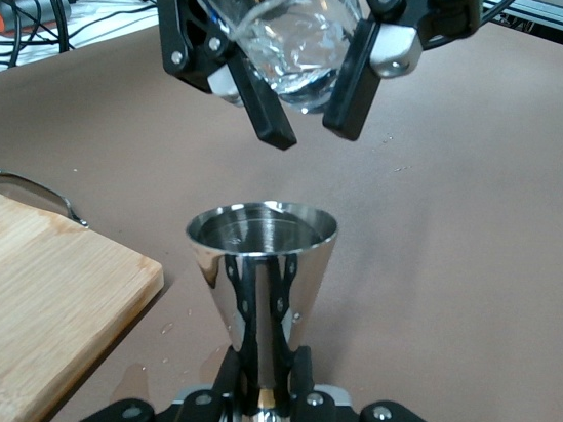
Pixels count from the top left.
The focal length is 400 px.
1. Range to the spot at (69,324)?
Roughly 19.6cm.
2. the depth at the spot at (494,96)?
I'd say 58.0cm.
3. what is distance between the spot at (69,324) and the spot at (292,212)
The distance is about 13.7cm.
